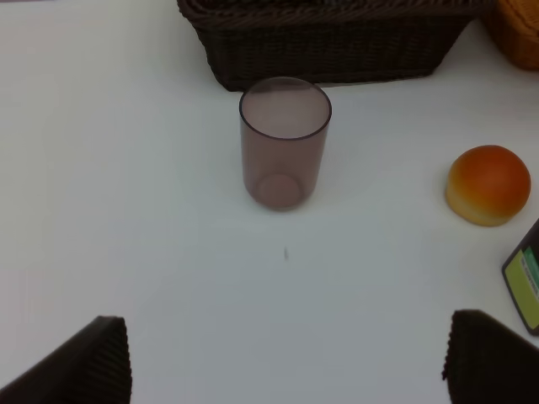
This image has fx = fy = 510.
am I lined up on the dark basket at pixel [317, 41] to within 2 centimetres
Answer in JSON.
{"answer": false}
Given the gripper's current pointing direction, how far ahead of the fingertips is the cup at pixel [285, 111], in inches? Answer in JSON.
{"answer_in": 11.5}
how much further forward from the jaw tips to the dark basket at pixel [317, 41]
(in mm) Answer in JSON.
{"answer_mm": 394}
